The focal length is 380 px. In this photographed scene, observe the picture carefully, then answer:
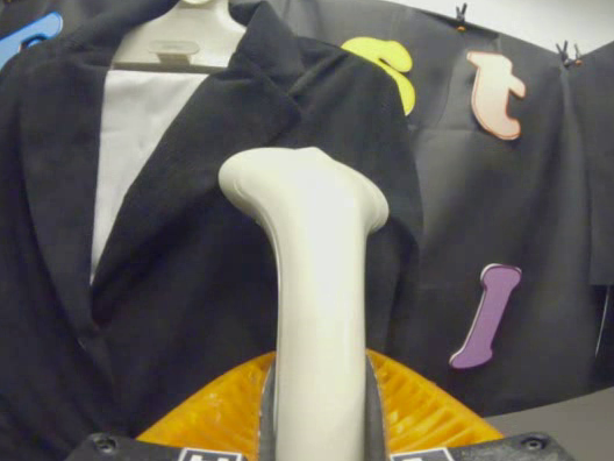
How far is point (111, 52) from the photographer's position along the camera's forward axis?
0.257 m

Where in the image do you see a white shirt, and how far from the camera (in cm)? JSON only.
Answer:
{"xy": [135, 128], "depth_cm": 24.4}

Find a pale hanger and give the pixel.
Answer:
[181, 37]

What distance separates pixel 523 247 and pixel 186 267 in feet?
2.914

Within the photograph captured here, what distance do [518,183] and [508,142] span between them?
12.8 cm

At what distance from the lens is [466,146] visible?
832 millimetres

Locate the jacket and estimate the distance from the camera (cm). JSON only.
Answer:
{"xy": [178, 267], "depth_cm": 22.0}

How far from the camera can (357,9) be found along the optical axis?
0.867 metres

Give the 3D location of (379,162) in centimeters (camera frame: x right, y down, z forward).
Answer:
(5.5, -5.9, 27.9)

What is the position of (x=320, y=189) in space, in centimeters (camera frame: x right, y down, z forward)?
(0.5, -1.9, 15.0)

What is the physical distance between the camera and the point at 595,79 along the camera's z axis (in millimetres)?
786

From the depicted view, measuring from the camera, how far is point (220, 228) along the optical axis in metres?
0.230

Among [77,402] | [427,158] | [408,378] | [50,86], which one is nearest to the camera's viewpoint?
[408,378]

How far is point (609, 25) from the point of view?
3.346 feet

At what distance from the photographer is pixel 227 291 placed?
0.741 feet

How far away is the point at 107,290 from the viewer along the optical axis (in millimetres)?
204

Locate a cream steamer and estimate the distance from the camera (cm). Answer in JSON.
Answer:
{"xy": [316, 337], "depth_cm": 11.7}

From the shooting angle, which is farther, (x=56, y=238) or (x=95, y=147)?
(x=95, y=147)

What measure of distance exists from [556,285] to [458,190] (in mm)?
430

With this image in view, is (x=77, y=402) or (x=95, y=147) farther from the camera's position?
(x=95, y=147)

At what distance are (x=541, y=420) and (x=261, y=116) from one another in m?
0.639
